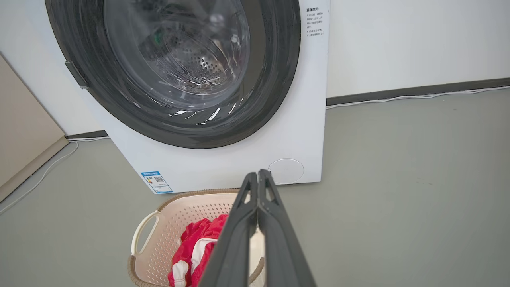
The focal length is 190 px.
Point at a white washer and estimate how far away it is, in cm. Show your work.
Location: (197, 72)
Opposite edges: (82, 96), (325, 96)
Apparent size = 325 - 82 = 243 px
Real size ≈ 57.9 cm
Distance from the camera = focal length * real size / apparent size = 190 * 57.9 / 243 = 45.3 cm
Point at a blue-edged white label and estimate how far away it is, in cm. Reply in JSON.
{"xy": [153, 176], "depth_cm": 64.5}
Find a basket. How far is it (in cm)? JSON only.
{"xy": [193, 205], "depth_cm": 52.5}
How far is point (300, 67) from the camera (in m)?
0.400
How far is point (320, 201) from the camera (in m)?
0.586
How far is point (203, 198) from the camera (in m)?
0.512
